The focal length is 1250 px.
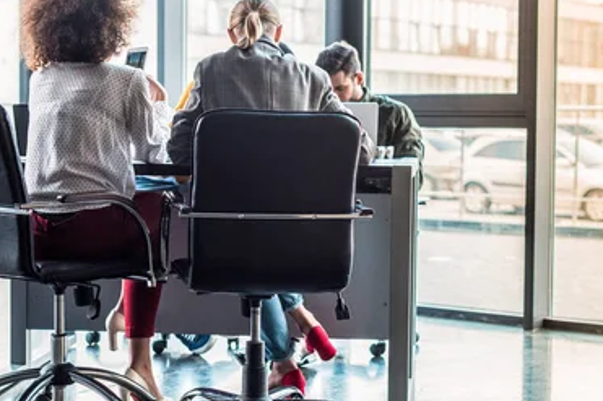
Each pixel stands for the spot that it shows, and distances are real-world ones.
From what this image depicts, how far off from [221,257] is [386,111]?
200cm

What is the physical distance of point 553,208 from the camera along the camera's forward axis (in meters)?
5.59

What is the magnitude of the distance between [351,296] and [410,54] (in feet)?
6.71

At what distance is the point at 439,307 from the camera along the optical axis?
5.83 metres

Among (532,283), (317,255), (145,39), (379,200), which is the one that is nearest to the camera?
(317,255)

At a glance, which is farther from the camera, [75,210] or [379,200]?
[379,200]

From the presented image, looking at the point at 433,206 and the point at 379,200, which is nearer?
the point at 379,200

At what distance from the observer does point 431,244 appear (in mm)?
5948

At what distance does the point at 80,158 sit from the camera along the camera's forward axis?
337 cm

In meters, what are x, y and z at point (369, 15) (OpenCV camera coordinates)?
(0.32, -0.88, 5.94)

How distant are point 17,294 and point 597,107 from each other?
2635 millimetres

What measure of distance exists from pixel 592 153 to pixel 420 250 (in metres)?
0.95

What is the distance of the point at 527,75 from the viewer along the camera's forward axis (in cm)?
548

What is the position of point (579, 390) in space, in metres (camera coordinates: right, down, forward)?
(0.93, 0.64, 4.21)

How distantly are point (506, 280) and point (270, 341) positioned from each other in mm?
2154

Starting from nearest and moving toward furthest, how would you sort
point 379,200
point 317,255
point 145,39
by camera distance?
point 317,255 < point 379,200 < point 145,39

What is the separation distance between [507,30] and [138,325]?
2.61 m

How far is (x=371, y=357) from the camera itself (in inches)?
188

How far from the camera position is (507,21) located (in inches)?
220

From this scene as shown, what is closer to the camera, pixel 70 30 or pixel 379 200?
pixel 70 30

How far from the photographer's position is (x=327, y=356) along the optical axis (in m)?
3.91

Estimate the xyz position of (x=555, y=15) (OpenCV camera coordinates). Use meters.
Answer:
(1.12, -0.82, 5.56)

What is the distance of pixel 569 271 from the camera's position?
5602 mm
